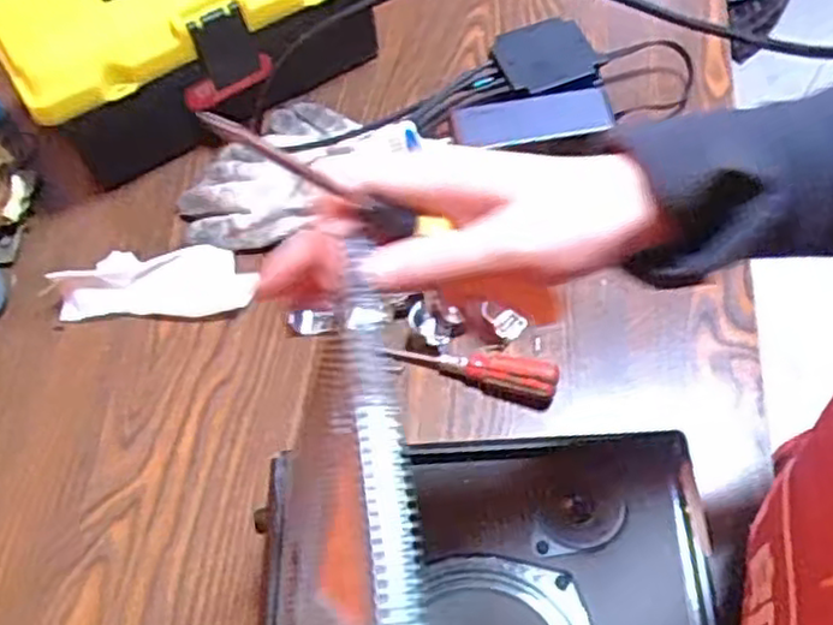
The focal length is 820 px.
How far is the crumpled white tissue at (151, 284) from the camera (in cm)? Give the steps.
Edge pixels: (49, 283), (257, 277)
Actual span ≈ 15.9 cm
Span in pixels = √((257 − 49)² + (283 − 277)²) = 208 px
Depth = focal length × actual span ÷ span in pixels = 820 × 15.9 ÷ 208 = 62.7 cm
